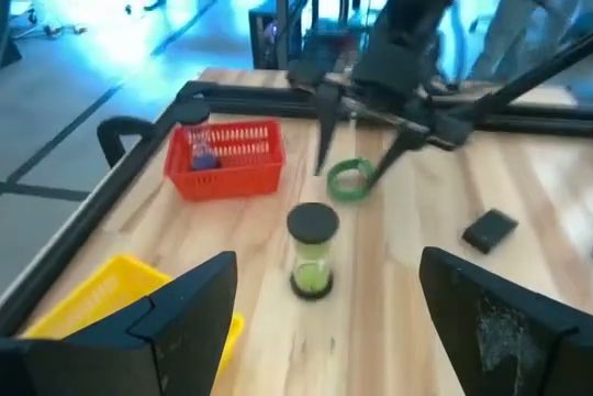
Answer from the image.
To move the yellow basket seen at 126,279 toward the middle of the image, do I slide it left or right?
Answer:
right
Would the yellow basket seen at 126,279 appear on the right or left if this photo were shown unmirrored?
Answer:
left
